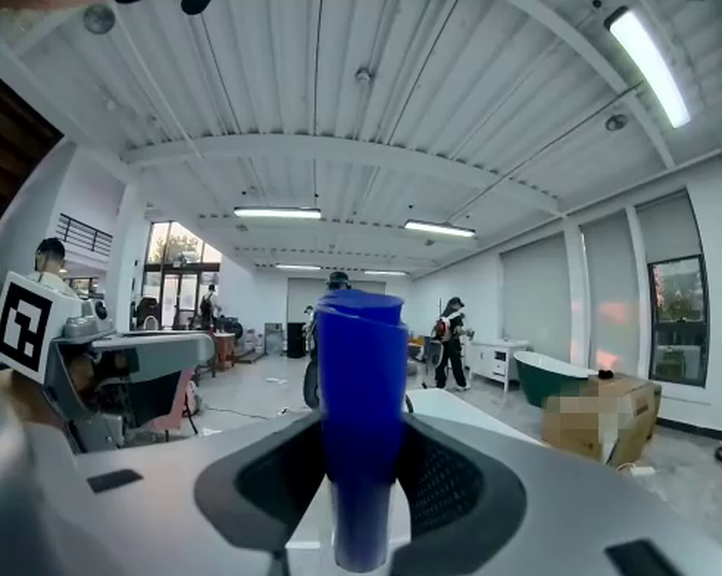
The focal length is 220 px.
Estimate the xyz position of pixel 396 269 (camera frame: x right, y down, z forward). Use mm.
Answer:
(829, -438, 5197)

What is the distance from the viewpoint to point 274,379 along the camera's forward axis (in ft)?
11.836

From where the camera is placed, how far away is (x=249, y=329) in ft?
17.568

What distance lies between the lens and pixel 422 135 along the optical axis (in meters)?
1.886

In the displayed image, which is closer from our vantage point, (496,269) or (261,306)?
(496,269)

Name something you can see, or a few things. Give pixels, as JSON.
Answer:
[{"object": "tall blue plastic bottle", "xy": [359, 353]}]

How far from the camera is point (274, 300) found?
214.93 inches

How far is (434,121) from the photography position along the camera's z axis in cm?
169.0

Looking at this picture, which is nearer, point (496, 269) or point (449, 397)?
point (449, 397)

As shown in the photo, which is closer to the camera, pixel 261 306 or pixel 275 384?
pixel 275 384

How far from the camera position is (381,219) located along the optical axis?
374.8 centimetres

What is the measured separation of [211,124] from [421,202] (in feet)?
8.953

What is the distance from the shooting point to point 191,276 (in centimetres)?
550.4

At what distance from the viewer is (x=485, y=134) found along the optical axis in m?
1.733

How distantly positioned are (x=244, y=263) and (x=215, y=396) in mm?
3370

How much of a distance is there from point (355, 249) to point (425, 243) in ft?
6.096

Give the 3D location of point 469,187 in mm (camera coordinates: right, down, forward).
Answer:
(1410, -1338, 2625)

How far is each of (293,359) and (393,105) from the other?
547.4 cm
